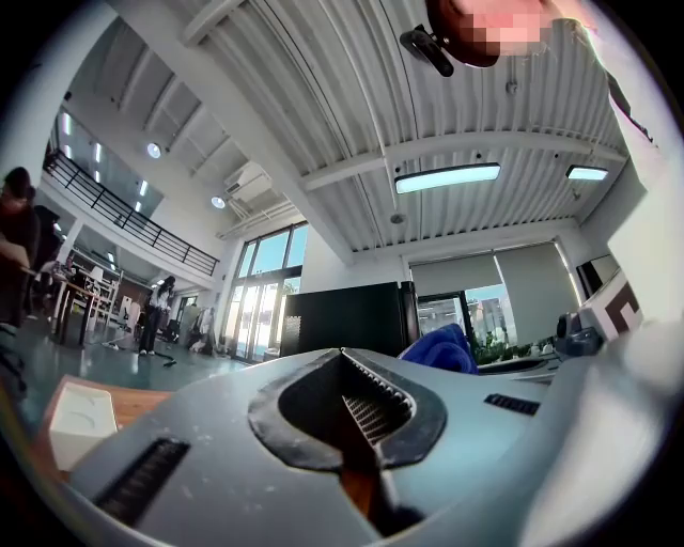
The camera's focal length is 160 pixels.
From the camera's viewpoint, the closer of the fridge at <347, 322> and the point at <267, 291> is the fridge at <347, 322>.
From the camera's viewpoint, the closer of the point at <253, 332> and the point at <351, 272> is the point at <351, 272>.
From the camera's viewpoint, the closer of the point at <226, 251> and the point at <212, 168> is the point at <212, 168>.
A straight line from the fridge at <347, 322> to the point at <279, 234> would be 5.74 metres long.
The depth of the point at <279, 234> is 5.51 metres.
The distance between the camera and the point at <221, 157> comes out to 3.96 metres.
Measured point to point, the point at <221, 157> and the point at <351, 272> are 5.63 metres apart.
